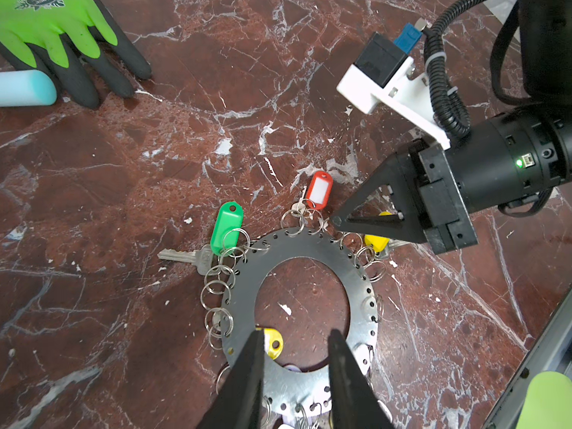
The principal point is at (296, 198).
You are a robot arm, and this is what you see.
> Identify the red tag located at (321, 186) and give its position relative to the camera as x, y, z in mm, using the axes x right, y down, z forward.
[26, -13, 259]
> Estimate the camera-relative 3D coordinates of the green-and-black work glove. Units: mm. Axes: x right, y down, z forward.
[-237, -159, 241]
